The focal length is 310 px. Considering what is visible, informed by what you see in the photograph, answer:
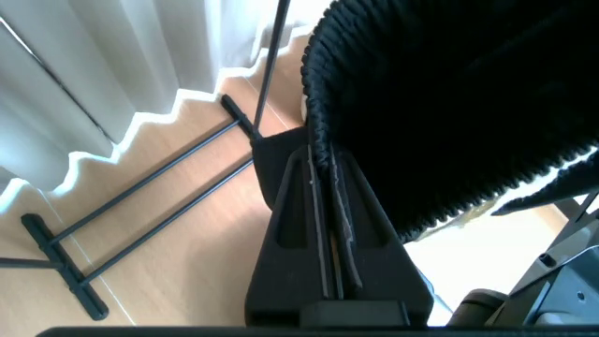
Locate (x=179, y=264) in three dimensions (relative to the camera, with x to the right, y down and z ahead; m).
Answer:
(-0.408, 0.330, 1.040)

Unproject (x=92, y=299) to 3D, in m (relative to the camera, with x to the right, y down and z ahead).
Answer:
(-0.644, 0.409, 0.939)

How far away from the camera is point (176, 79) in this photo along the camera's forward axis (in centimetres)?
107.5

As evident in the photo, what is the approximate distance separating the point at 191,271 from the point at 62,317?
0.40 m

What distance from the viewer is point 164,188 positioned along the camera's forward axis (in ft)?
3.61

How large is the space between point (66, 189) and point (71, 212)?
0.08m

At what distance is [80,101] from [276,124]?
68.5 cm

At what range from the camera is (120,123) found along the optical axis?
1023 mm

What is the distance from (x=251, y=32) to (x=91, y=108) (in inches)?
22.73

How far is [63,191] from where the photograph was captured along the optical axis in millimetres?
1017

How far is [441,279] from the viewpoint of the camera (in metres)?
1.20

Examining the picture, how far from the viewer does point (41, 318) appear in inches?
36.40

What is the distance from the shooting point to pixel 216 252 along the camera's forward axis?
1078 mm

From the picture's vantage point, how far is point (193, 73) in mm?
1082

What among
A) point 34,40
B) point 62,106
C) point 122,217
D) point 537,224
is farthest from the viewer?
point 537,224

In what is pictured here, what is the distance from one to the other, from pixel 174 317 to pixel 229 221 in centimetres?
36.0

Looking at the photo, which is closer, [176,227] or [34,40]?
[34,40]

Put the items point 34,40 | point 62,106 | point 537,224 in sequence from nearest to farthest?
point 34,40 < point 62,106 < point 537,224

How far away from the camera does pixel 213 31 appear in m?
0.95

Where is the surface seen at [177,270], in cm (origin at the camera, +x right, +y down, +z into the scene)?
(-41.3, 34.8, 103.4)

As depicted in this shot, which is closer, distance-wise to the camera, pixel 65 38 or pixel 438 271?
pixel 65 38

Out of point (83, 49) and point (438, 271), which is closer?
point (83, 49)

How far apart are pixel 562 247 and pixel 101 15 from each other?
2.991ft
